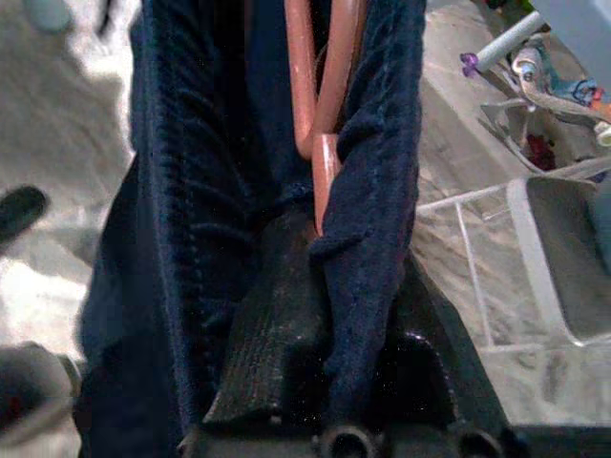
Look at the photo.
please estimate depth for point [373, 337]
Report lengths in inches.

Close to 2.2 inches.

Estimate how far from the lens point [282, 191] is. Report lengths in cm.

Approximately 11.0 centimeters.

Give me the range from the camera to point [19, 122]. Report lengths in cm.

75.4 centimeters.

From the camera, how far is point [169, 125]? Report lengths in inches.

About 3.8 inches.

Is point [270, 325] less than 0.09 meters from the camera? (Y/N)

Y

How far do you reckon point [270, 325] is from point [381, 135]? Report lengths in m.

Around 0.036 meters, point to point.

